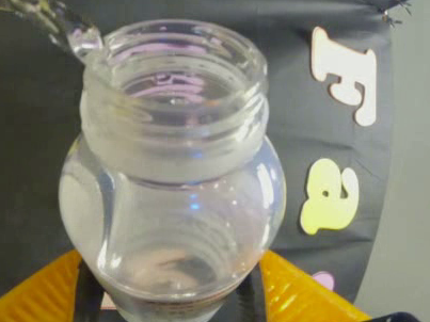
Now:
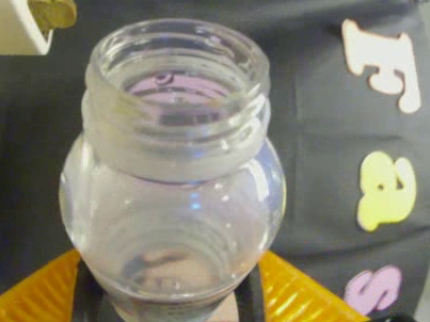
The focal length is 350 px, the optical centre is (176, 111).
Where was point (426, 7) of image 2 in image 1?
[397, 28]
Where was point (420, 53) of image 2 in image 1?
[384, 71]
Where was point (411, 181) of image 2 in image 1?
[355, 192]
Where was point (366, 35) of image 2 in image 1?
[334, 45]
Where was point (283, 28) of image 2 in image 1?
[253, 23]
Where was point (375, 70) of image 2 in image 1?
[337, 80]
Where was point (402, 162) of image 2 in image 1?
[349, 172]
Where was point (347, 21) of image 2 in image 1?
[318, 29]
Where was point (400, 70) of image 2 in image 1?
[361, 84]
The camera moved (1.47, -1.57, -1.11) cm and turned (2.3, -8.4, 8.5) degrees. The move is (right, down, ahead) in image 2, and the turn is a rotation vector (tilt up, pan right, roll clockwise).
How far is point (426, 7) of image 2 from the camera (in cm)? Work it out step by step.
Match in image 1: (397, 28)
Lens distortion: too large to triangulate
Depth ≈ 112.6 cm
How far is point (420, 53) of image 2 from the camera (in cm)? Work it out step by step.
Match in image 1: (384, 71)
Lens distortion: too large to triangulate
Depth ≈ 103.4 cm
